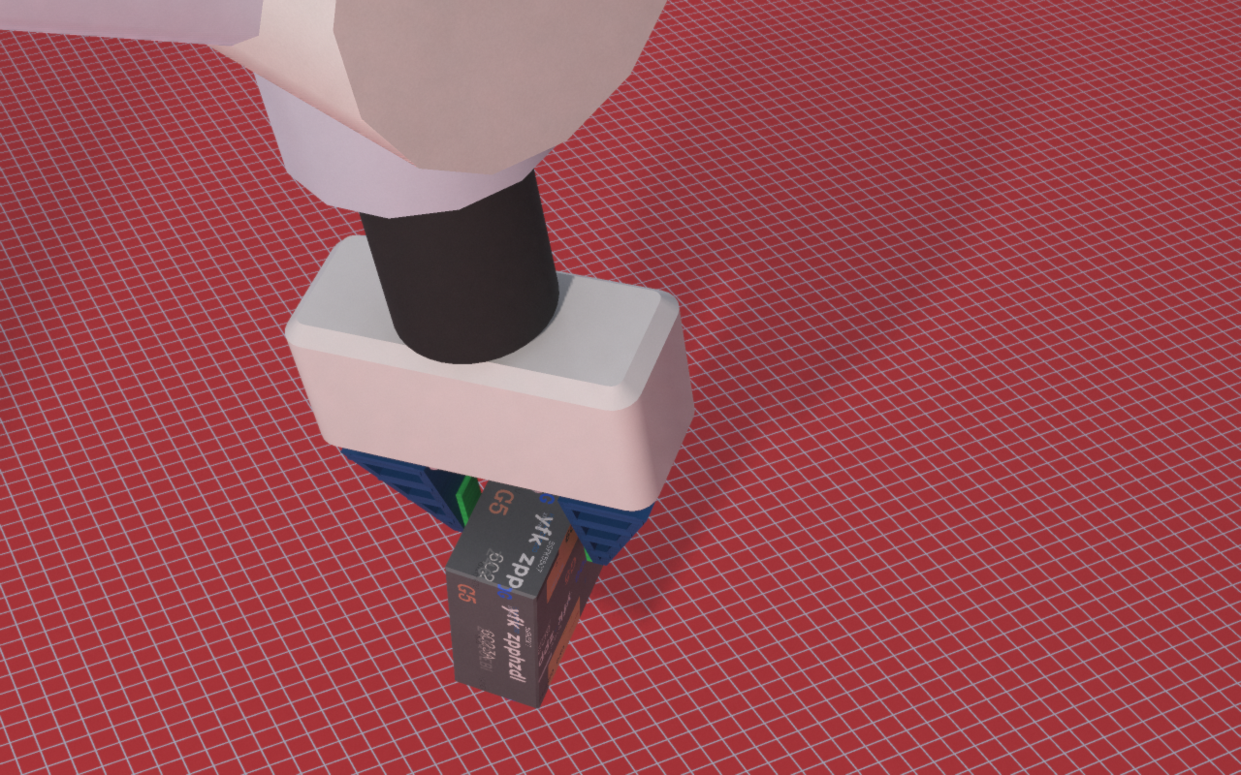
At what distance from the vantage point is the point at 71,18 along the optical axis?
0.42 meters

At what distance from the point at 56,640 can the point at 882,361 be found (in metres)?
0.39

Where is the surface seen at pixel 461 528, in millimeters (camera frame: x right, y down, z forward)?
(-52, 46, 676)

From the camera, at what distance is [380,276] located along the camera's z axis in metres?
0.57

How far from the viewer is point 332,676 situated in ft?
2.58

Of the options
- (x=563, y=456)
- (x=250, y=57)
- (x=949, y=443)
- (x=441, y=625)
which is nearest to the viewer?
(x=250, y=57)

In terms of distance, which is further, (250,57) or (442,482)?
(442,482)

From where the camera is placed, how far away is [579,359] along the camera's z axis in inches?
22.69

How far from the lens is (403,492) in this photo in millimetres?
662

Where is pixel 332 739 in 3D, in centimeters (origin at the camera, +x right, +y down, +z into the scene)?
(-10.5, 12.8, 76.1)

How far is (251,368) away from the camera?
37.42 inches

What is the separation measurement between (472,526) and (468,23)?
228 mm

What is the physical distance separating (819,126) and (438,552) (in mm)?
402

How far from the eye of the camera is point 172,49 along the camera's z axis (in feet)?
3.97

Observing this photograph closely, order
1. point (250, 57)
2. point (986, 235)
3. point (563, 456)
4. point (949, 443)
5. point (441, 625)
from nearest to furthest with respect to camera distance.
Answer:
point (250, 57), point (563, 456), point (441, 625), point (949, 443), point (986, 235)

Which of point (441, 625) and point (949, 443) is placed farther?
point (949, 443)

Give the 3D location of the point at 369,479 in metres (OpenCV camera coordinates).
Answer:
(-0.106, 0.039, 0.885)

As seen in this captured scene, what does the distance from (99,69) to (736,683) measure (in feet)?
1.98

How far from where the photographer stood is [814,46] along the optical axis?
1.22 meters

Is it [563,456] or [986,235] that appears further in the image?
[986,235]

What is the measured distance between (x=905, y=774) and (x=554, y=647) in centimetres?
15.2

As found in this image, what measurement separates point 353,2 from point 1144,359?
612 mm

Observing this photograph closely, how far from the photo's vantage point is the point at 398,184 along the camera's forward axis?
505 mm
